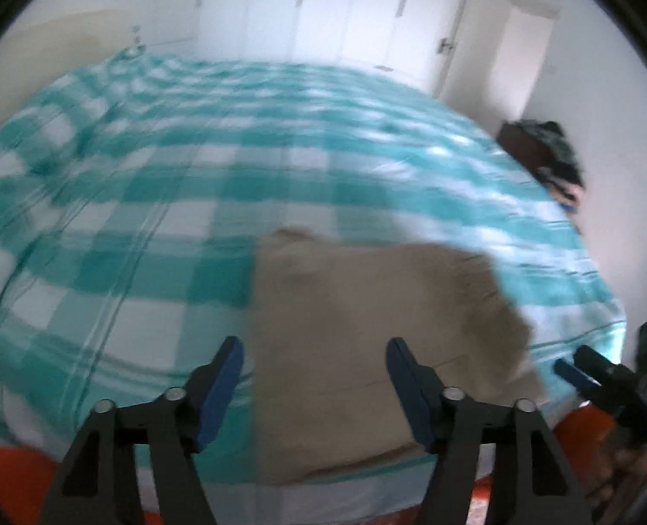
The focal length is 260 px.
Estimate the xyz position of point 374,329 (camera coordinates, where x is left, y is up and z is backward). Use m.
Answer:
(-0.049, -0.064, -0.243)

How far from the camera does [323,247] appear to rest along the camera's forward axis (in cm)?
30.3

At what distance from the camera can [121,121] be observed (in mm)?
491

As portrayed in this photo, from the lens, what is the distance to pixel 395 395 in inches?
8.12

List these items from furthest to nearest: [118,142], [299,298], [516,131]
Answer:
[516,131], [118,142], [299,298]

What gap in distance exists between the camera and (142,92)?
0.631m

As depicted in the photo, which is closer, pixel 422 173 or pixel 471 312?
pixel 471 312

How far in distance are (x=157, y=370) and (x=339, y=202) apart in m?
0.335

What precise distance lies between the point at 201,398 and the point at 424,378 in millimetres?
75

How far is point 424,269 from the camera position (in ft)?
0.949

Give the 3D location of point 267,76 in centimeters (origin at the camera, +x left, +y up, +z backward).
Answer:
(23.0, 80.3, -91.6)

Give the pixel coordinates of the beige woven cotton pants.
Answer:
[373,344]

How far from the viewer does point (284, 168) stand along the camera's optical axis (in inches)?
17.25

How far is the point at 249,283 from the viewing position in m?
0.279

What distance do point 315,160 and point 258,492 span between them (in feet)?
1.636

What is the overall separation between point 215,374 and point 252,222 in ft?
0.936

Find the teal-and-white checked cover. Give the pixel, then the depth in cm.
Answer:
(146, 229), 30.5 cm

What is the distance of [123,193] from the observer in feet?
1.119

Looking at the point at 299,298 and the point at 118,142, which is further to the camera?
the point at 118,142
